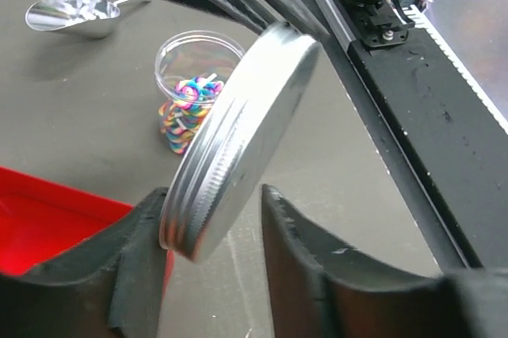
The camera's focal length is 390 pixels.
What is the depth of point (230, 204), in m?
0.127
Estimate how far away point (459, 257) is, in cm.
37.1
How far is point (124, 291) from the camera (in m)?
0.075
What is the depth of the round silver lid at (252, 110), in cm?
11.5
